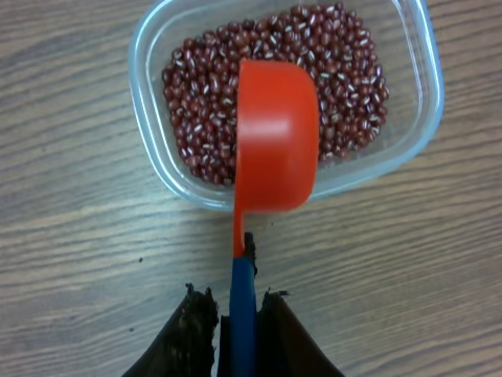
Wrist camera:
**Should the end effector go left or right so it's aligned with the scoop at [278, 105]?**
Right

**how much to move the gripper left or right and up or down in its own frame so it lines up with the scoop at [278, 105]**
Right: 14 mm / up: 46 mm

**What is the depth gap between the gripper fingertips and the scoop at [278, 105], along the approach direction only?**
57 mm

